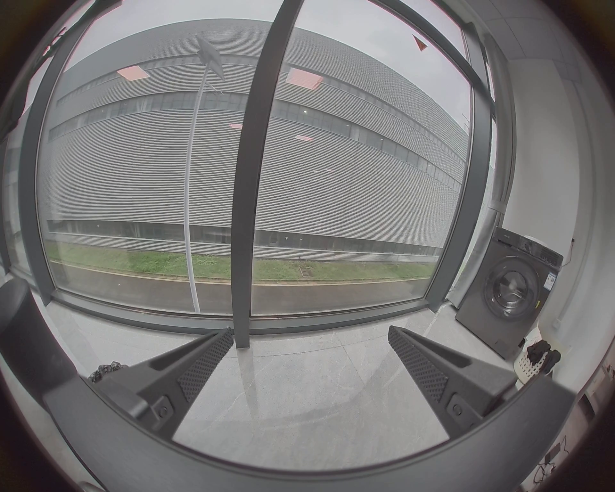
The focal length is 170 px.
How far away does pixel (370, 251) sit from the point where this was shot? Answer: Estimated at 34.0 in.
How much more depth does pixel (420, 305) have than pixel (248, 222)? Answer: Close to 26.3 in.
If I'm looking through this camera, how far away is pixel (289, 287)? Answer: Somewhere near 31.8 in.
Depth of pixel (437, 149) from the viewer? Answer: It's 29.1 in away.
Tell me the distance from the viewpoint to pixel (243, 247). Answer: 20.2 in, roughly.
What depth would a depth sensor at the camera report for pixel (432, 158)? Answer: I'd estimate 29.6 in.
